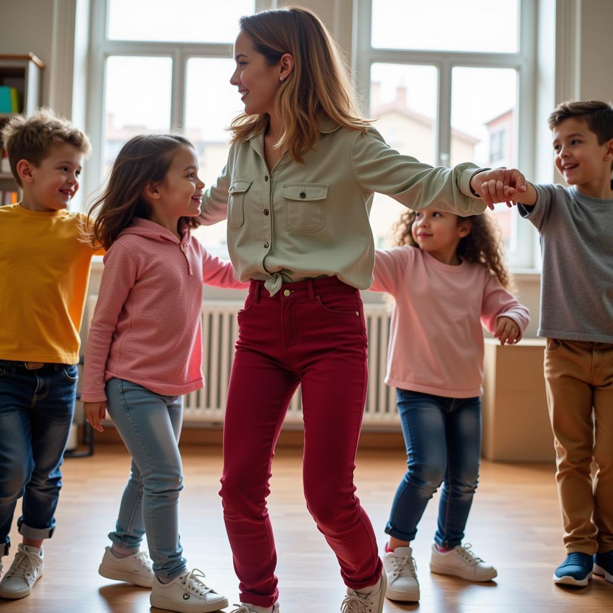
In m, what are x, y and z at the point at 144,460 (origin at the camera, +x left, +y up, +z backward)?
(0.37, -0.35, -1.57)

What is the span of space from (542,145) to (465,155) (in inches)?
17.3

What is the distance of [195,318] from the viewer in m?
1.74

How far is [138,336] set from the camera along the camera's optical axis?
1.63 meters

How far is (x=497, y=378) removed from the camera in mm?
3348

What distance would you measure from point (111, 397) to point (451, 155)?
2999 millimetres

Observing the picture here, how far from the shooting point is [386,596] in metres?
1.71

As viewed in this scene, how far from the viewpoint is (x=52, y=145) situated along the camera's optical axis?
182 centimetres

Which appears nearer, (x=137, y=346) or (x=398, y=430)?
(x=137, y=346)

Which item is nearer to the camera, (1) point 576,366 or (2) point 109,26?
(1) point 576,366

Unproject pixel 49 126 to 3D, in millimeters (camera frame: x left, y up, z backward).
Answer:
(689, 482, -1824)

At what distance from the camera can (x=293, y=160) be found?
4.64 feet

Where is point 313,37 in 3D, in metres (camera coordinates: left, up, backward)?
(-0.02, 0.56, -1.41)

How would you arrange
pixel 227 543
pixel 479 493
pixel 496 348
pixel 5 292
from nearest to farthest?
1. pixel 5 292
2. pixel 227 543
3. pixel 479 493
4. pixel 496 348

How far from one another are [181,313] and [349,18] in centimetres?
253

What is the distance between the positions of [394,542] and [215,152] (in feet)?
9.22

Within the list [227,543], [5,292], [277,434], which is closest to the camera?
[277,434]

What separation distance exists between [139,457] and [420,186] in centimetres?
88

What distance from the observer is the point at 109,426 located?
3617mm

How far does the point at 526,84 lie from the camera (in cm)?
404

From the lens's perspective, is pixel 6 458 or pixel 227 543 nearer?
pixel 6 458

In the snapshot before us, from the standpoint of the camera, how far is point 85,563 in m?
1.88

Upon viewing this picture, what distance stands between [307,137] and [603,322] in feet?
3.29
